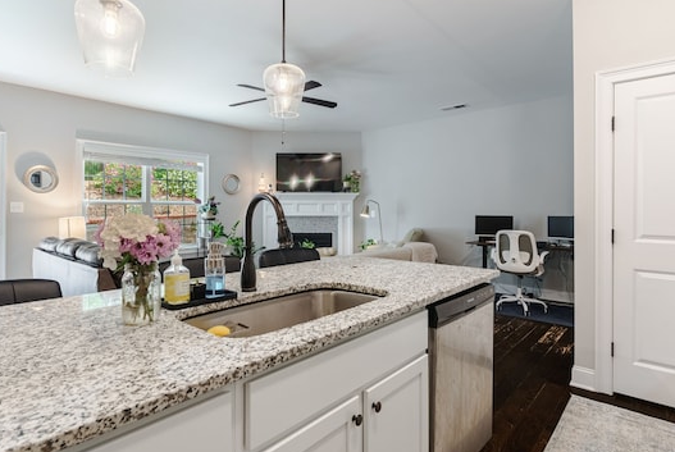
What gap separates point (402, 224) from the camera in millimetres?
6754

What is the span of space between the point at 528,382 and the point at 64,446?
9.51ft

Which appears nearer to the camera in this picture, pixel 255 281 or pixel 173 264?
pixel 173 264

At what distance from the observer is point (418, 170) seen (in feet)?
21.4

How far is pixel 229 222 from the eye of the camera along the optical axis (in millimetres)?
6908

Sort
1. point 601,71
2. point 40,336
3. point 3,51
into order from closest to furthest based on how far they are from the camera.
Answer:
point 40,336 → point 601,71 → point 3,51

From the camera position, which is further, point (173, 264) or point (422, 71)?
point (422, 71)

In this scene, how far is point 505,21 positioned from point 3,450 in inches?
143

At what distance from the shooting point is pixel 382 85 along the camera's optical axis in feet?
15.0

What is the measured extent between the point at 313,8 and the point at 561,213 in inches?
165

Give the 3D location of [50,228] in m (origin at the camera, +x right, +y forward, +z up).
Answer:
(-3.66, 4.84, -0.03)

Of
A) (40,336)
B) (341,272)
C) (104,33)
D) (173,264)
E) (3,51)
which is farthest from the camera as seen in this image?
(3,51)

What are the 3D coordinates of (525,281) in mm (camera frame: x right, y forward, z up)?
(2622, 5449, -758)

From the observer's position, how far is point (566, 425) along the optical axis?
2226 millimetres

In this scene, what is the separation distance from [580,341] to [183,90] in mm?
4777

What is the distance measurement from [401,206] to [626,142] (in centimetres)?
440

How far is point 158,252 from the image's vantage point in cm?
108

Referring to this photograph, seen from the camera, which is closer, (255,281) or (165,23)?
(255,281)

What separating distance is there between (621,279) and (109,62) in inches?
122

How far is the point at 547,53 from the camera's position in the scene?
3.64 metres

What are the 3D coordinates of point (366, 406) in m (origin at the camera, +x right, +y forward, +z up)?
(0.09, 1.22, -0.56)

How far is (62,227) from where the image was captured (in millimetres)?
4767

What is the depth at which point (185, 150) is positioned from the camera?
6.18 meters
